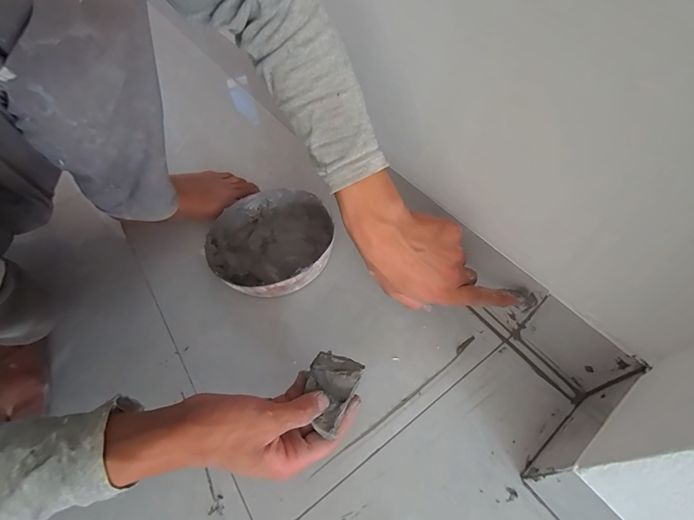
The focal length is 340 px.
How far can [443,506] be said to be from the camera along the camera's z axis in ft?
1.024

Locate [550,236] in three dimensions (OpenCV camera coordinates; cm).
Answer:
(23.0, -2.7, 38.6)

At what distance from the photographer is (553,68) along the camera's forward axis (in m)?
0.275

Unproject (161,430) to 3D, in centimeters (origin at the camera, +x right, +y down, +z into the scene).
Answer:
(-13.5, 12.5, 25.0)

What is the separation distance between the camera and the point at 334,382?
1.049 ft

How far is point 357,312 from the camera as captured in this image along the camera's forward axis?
17.07 inches

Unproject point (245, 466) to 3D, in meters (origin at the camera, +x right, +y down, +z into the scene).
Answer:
(-0.076, 0.154, 0.255)

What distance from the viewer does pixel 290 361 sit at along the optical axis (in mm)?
398

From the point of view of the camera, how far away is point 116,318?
17.54 inches

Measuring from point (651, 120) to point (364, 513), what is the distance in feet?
1.329

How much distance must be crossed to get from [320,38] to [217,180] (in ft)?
1.082

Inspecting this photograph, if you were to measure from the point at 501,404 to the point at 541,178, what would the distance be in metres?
0.244

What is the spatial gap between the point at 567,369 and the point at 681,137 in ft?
0.766

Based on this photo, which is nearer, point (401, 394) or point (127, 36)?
point (127, 36)

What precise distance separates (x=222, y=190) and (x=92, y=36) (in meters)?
0.343

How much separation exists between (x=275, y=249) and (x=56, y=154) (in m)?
0.261

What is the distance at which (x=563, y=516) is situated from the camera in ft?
0.988

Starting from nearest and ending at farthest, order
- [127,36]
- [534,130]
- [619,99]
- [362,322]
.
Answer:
[127,36], [619,99], [534,130], [362,322]

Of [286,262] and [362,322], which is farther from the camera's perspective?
[286,262]

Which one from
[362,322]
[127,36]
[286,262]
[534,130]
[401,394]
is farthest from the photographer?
[286,262]

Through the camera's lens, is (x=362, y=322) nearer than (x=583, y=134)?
No

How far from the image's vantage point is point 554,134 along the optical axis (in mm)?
321

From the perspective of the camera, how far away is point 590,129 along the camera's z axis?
297mm
